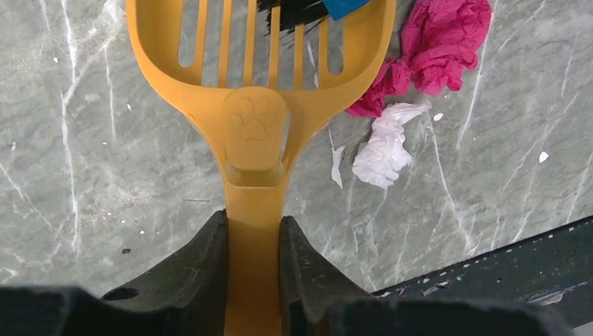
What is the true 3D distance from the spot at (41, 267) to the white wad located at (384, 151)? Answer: About 256 mm
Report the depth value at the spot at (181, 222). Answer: About 281 mm
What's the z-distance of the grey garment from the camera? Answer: Not in view
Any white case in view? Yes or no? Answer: No
